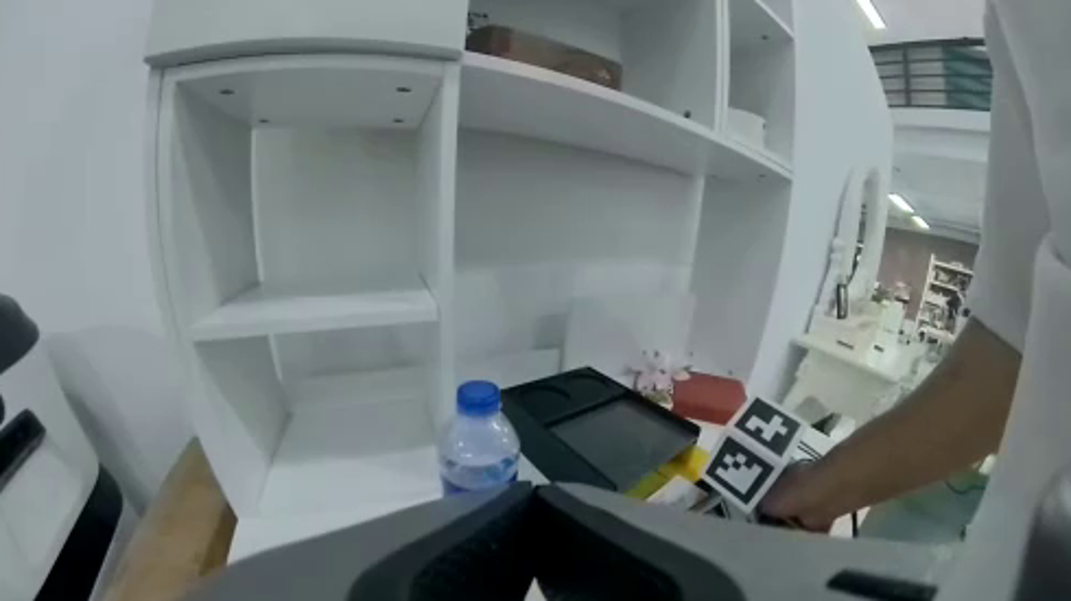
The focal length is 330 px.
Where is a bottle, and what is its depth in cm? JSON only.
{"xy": [475, 440], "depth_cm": 22.9}
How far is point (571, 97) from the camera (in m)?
0.35
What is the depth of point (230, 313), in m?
0.28
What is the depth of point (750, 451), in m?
0.25
